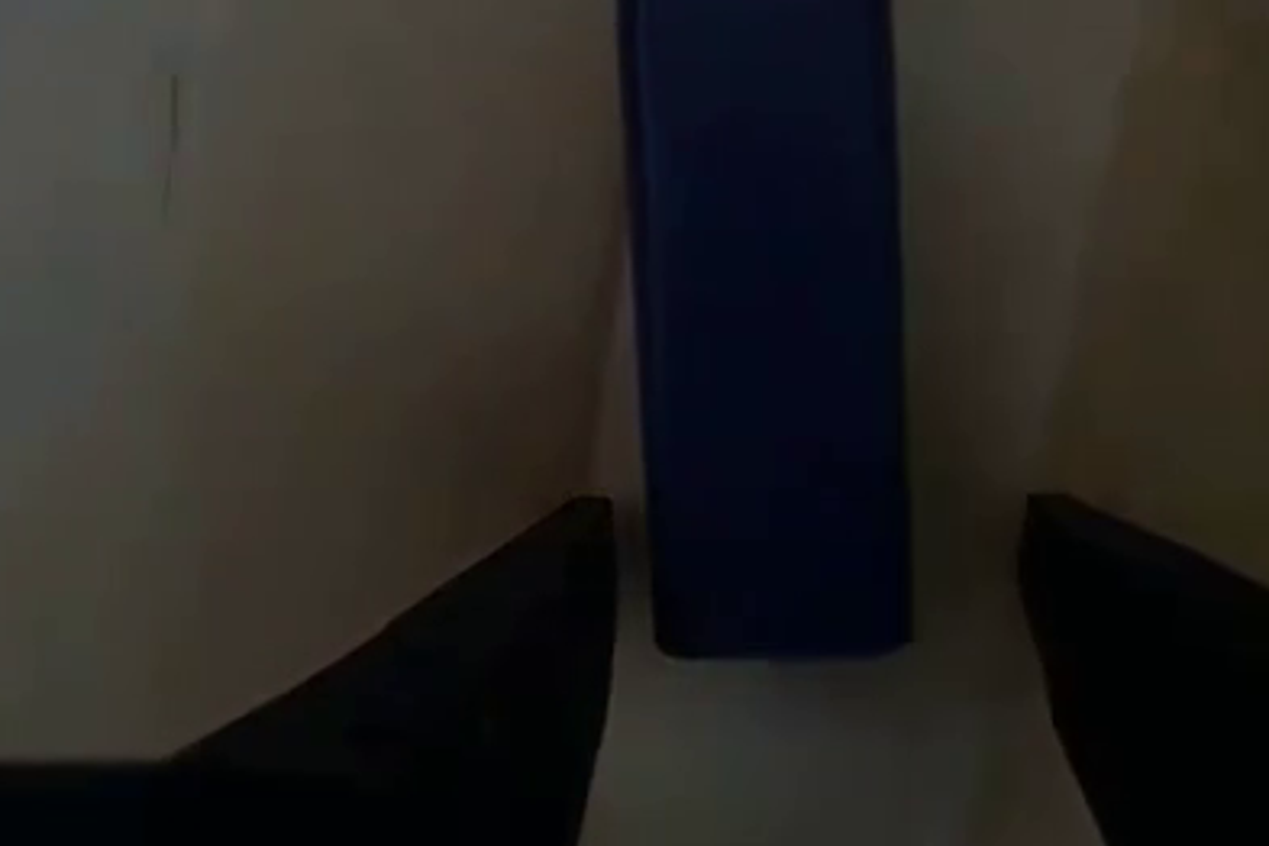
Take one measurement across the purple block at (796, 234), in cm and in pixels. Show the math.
Physical span ≈ 2.3 cm
Edge pixels: (636, 243), (900, 229)
Apparent span = √((900 − 636)² + (243 − 229)²) = 264 px
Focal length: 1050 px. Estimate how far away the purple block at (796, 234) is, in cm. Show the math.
Depth = focal length × physical span / apparent span = 1050 × 2.3 / 264 = 9.1 cm
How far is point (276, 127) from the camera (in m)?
0.109
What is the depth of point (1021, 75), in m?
0.103
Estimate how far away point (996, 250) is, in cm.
10.6
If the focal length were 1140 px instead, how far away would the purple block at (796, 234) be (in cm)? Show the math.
Depth = focal length × physical span / apparent span = 1140 × 2.3 / 264 = 9.9 cm
